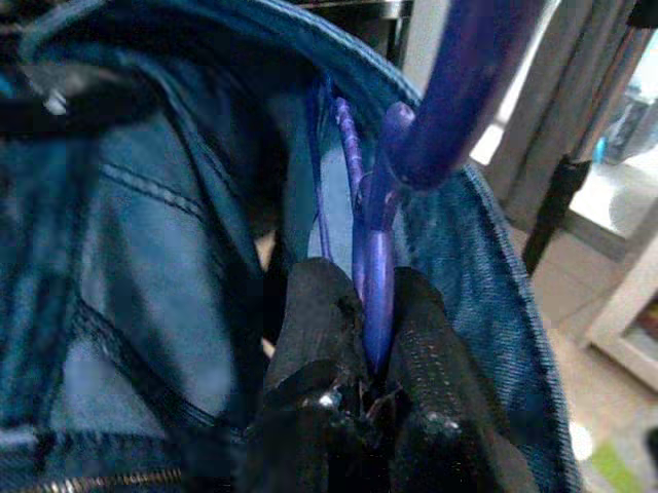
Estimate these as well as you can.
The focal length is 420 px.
the spot at pixel <361, 421> vs the spot at pixel <600, 27> closest: The spot at pixel <361, 421>.
camera range to the spot at pixel <443, 320>: 7.0 centimetres.
the spot at pixel <167, 171> distance from lens: 18.1 centimetres.
the spot at pixel <388, 370> depth from viewpoint: 6.6 centimetres.
